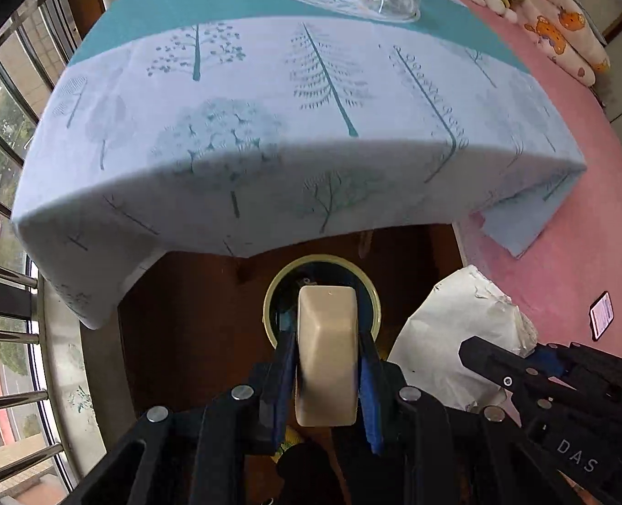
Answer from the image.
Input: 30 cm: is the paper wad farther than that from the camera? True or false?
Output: False
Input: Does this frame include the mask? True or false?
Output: False
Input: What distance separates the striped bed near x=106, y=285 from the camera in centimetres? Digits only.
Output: Not in frame
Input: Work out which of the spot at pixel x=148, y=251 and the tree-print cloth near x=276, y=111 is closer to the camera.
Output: tree-print cloth near x=276, y=111
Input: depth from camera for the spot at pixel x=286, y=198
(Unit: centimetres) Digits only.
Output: 21.5
